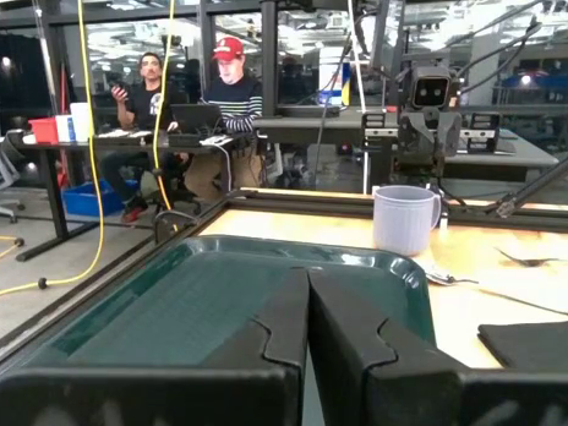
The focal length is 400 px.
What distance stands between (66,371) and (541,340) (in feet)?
1.532

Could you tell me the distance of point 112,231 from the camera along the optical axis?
291.8 cm

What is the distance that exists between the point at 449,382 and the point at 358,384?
0.030 meters

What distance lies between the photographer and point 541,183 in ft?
2.220

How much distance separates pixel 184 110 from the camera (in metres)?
2.212

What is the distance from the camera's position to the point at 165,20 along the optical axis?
3456mm

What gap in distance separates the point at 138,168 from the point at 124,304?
2.813m

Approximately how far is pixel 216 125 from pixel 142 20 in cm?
198.6

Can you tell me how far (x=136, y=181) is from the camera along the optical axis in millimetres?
3168

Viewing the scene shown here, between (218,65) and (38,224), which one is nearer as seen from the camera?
(218,65)

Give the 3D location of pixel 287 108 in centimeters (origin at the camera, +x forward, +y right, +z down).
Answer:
(120.4, 0.8, -31.6)

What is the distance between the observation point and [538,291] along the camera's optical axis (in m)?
0.504

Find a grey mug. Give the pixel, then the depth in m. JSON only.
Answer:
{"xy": [403, 218], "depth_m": 0.578}

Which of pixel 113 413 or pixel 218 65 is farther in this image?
pixel 218 65

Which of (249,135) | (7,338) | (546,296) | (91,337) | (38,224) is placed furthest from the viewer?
(38,224)

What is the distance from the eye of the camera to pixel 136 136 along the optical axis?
212.8cm

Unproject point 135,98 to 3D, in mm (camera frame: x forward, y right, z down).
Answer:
(3083, -1176, -903)

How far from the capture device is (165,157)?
257.8 centimetres
